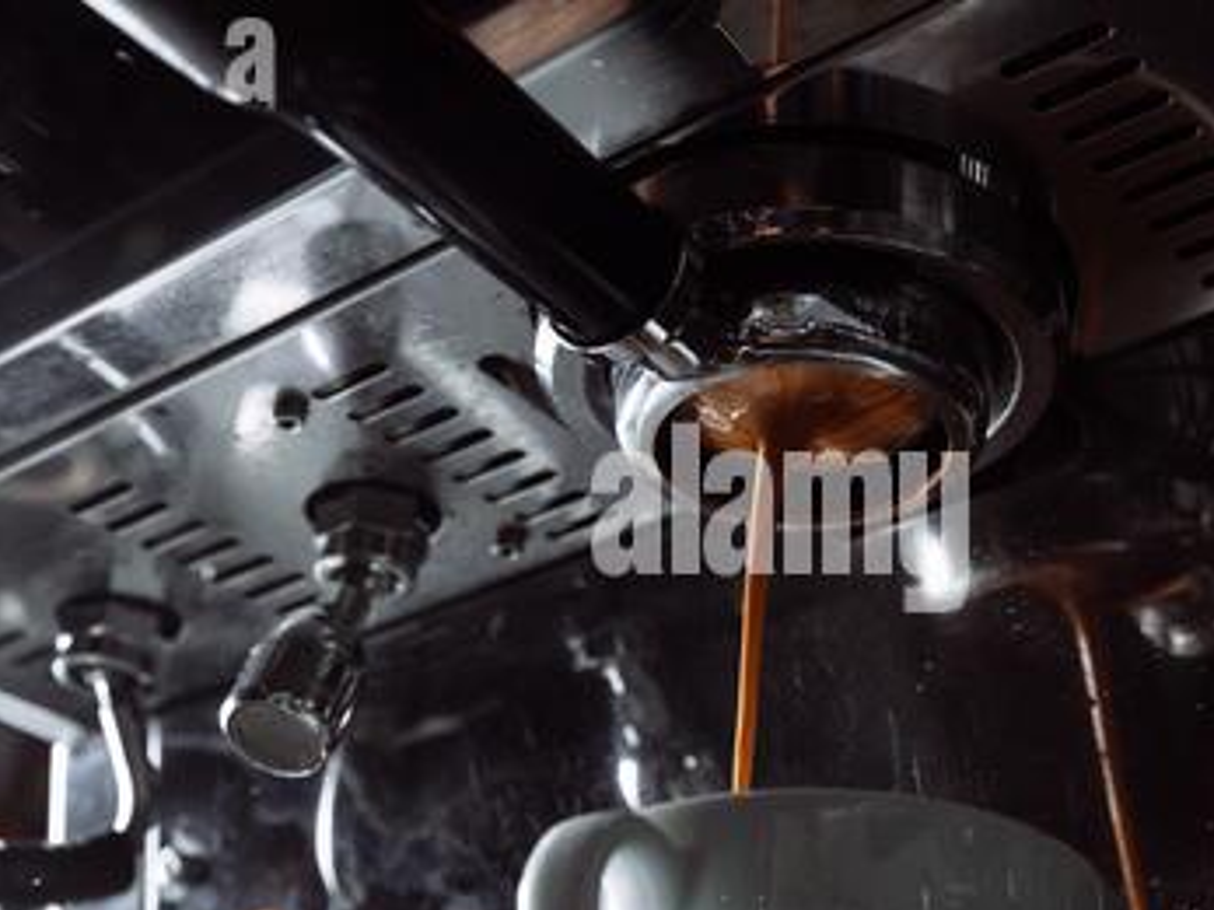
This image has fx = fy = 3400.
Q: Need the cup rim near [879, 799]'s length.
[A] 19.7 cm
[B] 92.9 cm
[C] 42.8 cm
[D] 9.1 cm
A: D
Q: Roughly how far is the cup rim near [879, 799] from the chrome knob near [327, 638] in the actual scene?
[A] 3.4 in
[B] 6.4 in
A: B
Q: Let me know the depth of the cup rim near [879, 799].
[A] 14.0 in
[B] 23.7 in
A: B
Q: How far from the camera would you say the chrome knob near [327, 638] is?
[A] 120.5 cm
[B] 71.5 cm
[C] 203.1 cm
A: B
